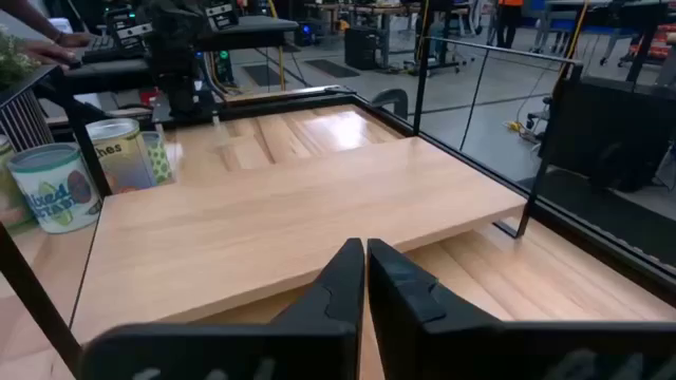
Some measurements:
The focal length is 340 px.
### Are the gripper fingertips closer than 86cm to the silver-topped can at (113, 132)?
yes

